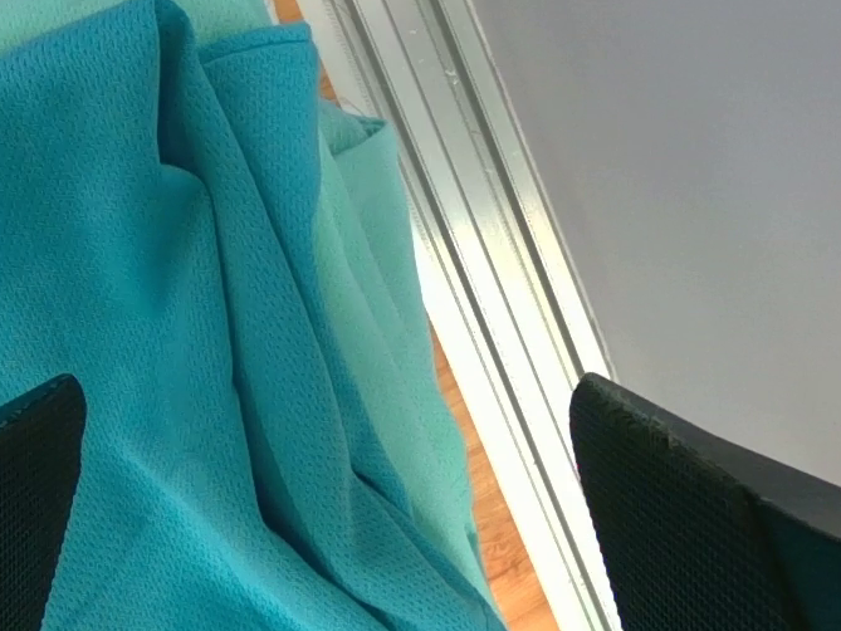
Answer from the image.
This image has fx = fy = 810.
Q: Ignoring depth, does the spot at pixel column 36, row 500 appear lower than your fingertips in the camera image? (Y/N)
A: Y
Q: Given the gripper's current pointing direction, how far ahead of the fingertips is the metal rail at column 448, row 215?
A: 12.8cm
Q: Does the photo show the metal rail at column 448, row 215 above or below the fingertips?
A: above
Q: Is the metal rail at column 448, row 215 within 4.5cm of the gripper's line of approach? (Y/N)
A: N
